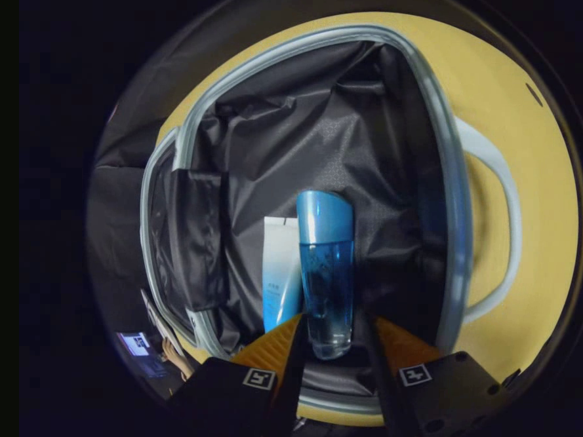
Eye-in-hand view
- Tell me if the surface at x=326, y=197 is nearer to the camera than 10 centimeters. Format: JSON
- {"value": false}
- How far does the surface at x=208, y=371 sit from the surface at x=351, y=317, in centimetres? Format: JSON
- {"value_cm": 10.9}
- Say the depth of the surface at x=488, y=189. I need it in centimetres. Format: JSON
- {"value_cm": 13.4}
